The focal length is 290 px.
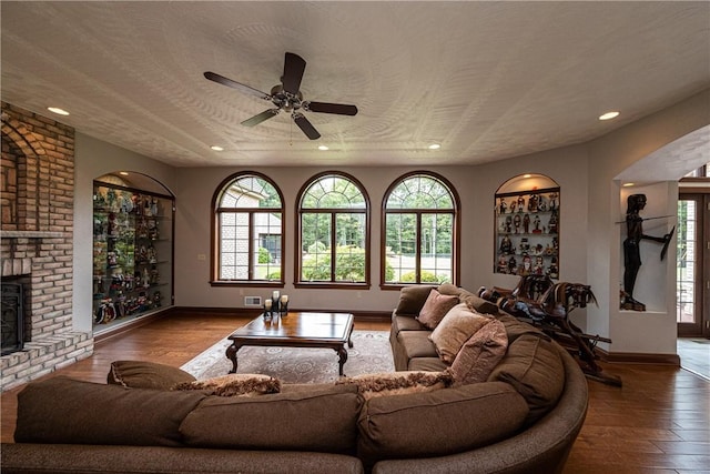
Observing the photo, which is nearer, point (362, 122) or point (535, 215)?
point (362, 122)

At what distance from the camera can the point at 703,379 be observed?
120 inches

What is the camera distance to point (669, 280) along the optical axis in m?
3.45

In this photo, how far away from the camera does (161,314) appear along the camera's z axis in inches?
205

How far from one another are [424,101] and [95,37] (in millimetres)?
2489

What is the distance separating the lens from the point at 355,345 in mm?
3883

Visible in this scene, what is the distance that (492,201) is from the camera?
4969 millimetres

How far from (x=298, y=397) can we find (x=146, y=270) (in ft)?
18.1

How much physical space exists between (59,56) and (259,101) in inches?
54.8

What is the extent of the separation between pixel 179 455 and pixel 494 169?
17.3ft

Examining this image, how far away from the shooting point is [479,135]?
12.0ft

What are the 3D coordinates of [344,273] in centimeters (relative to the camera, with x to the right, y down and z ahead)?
(-20, 69, 546)

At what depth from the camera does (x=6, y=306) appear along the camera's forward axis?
9.75ft

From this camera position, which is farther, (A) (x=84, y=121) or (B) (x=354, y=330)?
(B) (x=354, y=330)

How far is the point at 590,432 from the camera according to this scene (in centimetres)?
222

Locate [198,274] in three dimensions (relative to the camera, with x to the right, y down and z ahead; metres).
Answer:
(-2.99, 0.72, 5.53)

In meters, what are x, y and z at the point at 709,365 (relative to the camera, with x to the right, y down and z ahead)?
(4.12, 1.50, 3.38)

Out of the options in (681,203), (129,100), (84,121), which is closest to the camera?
(129,100)

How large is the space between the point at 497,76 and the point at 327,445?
104 inches

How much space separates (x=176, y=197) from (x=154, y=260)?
1.24 meters

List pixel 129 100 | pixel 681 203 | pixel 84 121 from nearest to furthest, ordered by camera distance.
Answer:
pixel 129 100
pixel 84 121
pixel 681 203

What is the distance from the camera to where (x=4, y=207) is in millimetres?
3062

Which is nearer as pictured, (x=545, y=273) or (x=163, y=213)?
(x=545, y=273)
